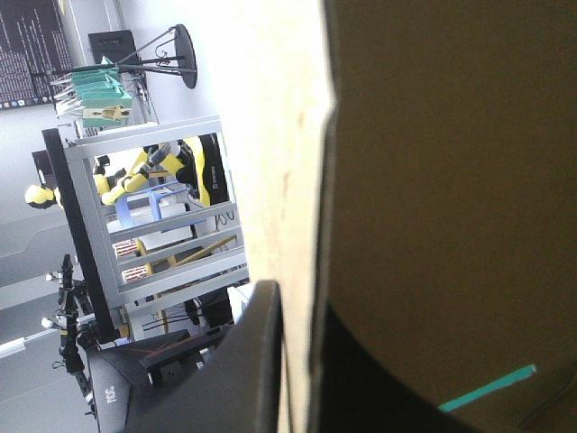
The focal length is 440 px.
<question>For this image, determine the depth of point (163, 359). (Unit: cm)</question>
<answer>138.3 cm</answer>
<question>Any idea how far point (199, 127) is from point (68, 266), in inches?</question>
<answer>37.1 in</answer>
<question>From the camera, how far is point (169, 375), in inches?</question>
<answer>54.5 in</answer>
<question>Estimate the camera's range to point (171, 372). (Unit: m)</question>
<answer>1.396 m</answer>
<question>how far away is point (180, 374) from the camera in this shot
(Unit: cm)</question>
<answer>138.6 cm</answer>
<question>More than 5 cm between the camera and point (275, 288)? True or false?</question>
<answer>True</answer>
